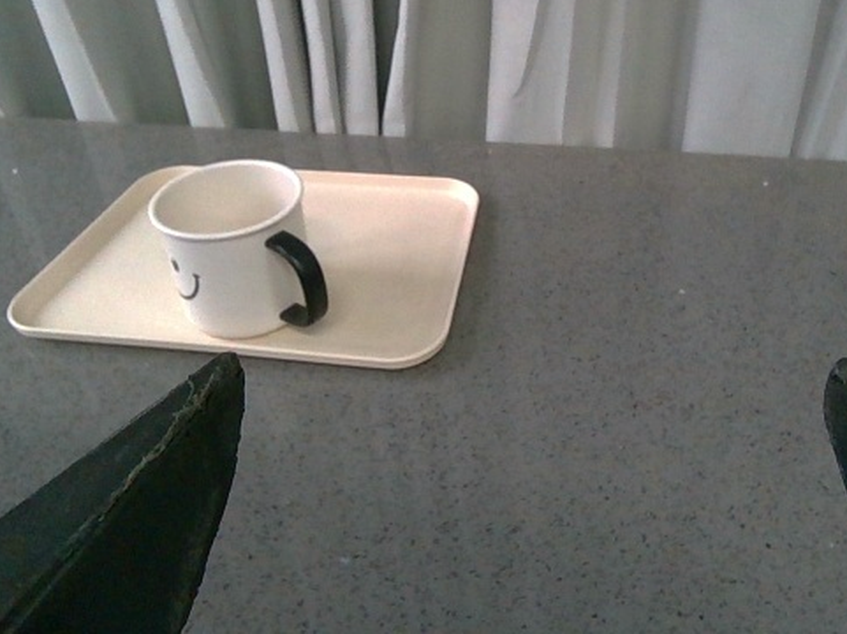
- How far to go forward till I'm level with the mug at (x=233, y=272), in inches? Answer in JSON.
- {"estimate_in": 11.0}
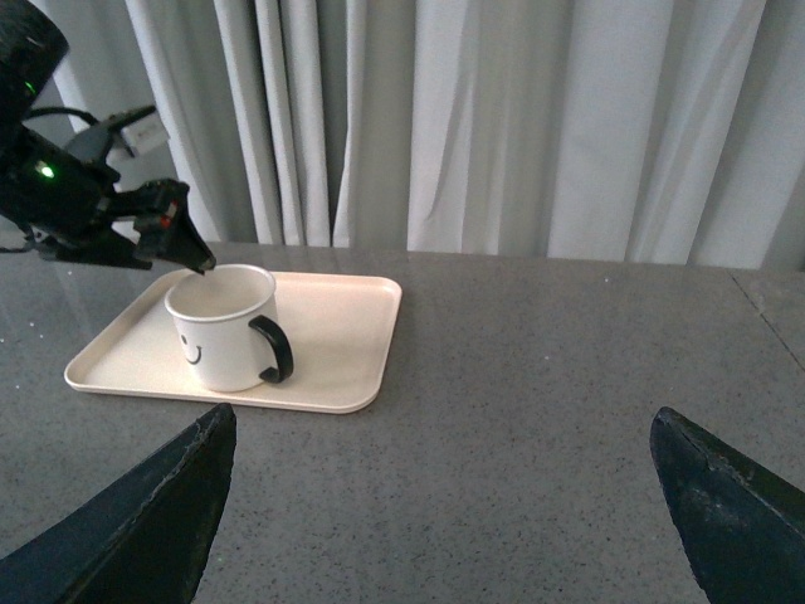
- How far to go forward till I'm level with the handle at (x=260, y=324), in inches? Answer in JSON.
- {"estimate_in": 11.2}
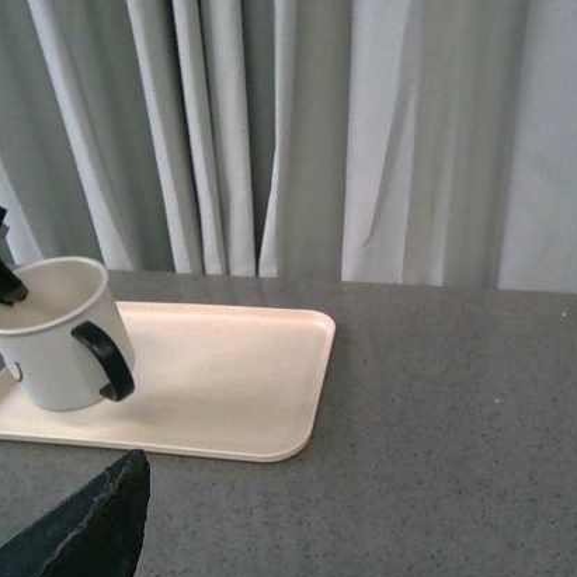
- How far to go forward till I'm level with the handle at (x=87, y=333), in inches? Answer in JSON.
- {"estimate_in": 10.8}
